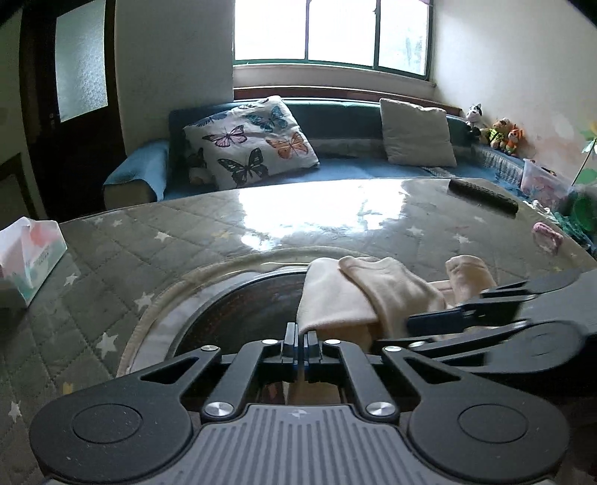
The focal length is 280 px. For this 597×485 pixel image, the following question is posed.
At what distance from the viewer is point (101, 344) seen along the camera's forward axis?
0.193m

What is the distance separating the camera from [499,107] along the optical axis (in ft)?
5.215

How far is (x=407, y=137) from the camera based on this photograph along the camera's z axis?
166.2 cm

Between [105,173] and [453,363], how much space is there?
7.227 feet

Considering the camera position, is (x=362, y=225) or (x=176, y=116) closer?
(x=362, y=225)

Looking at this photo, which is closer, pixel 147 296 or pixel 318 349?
pixel 318 349

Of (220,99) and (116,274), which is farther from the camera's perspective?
(220,99)

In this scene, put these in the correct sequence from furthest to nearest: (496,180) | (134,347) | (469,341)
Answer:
(496,180) > (134,347) > (469,341)

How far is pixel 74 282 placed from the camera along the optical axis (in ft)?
0.821

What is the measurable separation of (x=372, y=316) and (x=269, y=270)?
13.0 centimetres

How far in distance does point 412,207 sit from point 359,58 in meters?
2.541

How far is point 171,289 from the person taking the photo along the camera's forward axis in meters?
0.255

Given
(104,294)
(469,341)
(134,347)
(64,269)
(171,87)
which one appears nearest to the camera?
(469,341)

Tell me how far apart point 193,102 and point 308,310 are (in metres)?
1.771

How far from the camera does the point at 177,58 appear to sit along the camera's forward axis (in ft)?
4.033

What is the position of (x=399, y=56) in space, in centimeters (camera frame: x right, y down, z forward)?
(100.6, -210.5, 211.1)

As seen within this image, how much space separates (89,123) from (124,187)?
45.47 inches

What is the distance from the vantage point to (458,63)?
1820mm

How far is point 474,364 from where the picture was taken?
3.94 inches

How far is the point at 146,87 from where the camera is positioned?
1277 mm

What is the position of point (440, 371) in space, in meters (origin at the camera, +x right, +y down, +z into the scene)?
(0.044, 0.034, 0.076)

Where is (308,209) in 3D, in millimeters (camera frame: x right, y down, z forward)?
(10, -75, 389)

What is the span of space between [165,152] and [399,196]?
128.6cm
